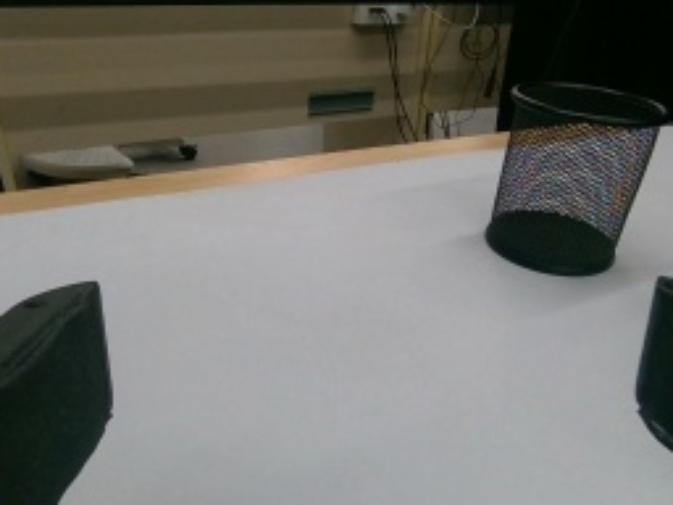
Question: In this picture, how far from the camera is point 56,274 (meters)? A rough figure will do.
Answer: about 0.32 m

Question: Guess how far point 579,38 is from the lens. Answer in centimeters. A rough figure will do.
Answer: about 142 cm

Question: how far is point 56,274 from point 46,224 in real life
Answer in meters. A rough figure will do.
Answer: about 0.07 m

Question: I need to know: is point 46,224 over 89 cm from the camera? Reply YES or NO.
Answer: NO

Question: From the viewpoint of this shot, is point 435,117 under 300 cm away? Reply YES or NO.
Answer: YES

